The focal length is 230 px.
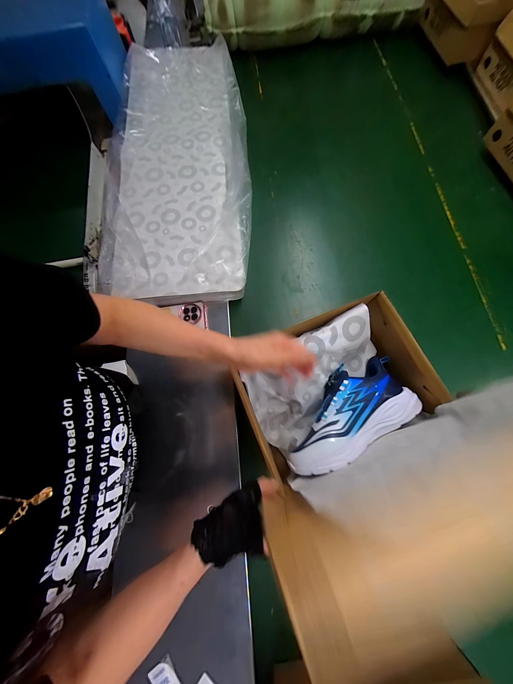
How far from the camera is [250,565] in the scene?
444mm

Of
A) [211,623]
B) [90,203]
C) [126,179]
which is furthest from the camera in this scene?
[90,203]

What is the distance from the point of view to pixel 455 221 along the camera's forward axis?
602 millimetres

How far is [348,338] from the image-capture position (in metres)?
0.43

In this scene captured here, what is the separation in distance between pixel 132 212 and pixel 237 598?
2.712 ft

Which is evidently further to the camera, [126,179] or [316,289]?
[126,179]

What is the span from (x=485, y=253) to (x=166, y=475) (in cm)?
92.8

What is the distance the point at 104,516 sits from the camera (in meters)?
0.23

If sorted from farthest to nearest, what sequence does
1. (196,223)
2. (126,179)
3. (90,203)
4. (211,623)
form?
(90,203) > (126,179) > (196,223) > (211,623)

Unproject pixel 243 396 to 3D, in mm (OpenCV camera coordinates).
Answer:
(-22, 91, 392)

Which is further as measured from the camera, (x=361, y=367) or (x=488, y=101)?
(x=488, y=101)

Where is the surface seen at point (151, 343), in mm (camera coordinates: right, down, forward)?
(-154, 3, 340)

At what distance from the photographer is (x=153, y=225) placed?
567mm

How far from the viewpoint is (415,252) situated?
518mm

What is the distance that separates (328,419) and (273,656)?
39.6 cm

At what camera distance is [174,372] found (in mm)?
618

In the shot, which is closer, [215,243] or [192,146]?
[215,243]

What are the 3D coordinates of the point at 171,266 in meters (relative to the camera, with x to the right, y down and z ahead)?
(-0.194, -0.173, 0.530)

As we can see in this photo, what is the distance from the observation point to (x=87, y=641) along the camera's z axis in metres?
0.25

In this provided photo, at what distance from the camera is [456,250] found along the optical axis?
521mm

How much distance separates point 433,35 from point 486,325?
38.31 inches

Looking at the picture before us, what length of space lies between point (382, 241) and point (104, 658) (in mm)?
771

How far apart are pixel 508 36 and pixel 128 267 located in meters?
1.09
